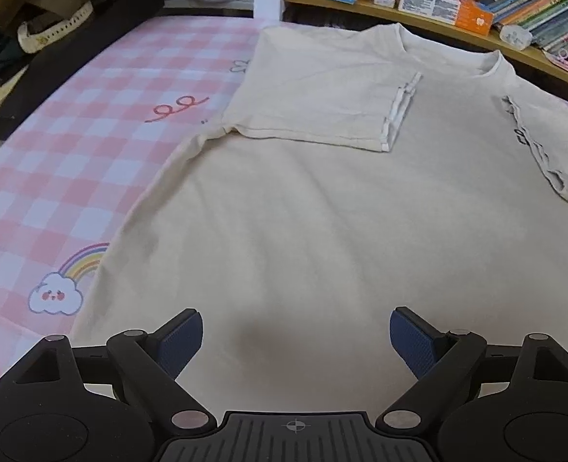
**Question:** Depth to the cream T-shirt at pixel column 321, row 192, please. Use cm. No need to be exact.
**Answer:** approximately 25 centimeters

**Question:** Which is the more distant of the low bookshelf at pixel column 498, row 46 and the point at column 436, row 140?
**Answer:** the low bookshelf at pixel column 498, row 46

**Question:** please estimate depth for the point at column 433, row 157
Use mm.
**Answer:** approximately 283 millimeters

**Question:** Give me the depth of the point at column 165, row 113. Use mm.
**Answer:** approximately 307 millimeters

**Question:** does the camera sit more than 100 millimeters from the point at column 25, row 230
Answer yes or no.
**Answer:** yes

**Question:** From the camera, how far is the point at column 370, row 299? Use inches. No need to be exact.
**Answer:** approximately 8 inches

